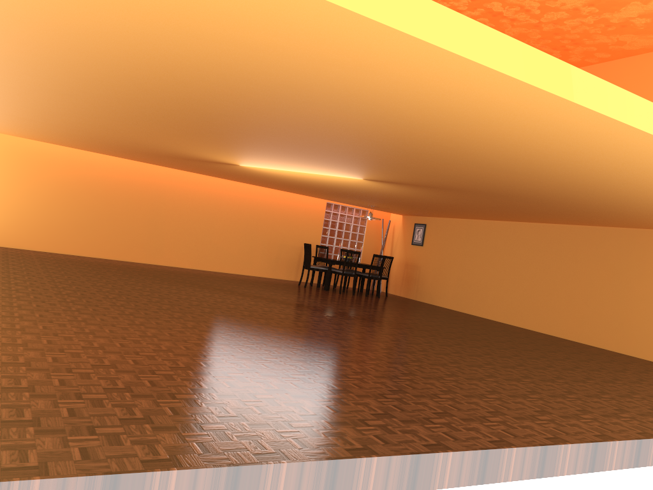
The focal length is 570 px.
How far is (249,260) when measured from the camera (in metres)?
11.0

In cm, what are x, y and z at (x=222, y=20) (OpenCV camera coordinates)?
(-45, -96, 242)

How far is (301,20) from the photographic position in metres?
2.29

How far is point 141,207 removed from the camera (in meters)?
9.93

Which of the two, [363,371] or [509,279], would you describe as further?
[509,279]

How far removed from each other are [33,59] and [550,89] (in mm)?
3120

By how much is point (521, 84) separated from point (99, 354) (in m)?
2.70

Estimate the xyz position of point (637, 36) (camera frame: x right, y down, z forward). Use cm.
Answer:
(410, -276, 746)

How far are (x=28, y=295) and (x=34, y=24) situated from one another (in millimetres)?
2770

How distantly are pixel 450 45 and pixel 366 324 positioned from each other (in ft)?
14.8

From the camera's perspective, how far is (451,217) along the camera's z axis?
35.5 ft

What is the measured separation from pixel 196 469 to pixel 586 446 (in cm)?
217

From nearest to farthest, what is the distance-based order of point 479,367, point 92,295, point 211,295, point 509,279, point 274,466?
1. point 274,466
2. point 479,367
3. point 92,295
4. point 211,295
5. point 509,279

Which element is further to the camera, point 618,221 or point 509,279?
point 509,279

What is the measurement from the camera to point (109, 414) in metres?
2.35

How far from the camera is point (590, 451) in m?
3.06

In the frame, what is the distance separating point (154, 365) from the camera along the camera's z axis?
3222 millimetres

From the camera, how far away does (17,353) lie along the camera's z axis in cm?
303

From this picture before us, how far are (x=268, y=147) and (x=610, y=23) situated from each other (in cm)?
485

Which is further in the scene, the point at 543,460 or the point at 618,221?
the point at 618,221

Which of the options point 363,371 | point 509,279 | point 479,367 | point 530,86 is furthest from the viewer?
point 509,279

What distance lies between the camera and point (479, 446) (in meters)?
2.69

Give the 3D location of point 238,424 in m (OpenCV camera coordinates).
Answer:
(-0.38, 0.78, 2.47)
